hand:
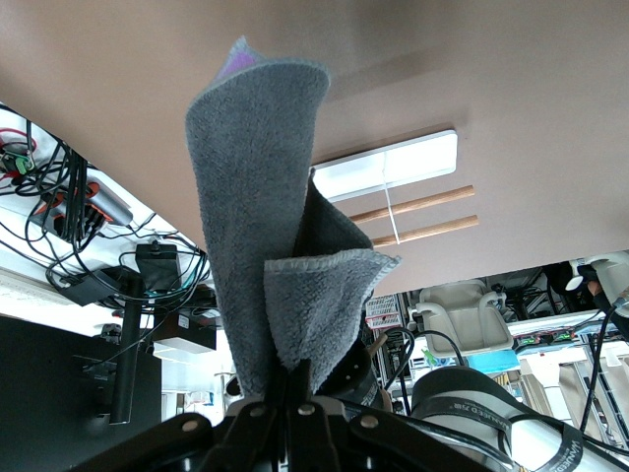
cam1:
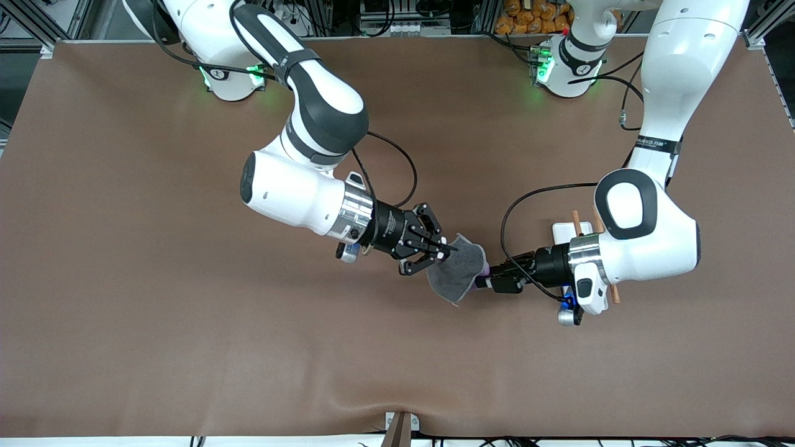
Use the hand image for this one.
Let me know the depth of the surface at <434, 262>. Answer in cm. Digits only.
103.8
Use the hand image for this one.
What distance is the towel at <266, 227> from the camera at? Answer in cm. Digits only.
15.5
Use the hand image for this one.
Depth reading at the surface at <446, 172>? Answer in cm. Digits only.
64.5
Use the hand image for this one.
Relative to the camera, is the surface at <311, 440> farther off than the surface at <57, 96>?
no
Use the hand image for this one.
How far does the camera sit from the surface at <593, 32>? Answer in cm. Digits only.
44.0
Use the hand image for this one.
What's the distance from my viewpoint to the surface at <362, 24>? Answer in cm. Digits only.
40.5
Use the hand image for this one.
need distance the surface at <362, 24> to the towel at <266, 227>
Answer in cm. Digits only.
34.2
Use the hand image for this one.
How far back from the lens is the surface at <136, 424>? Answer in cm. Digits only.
95.9
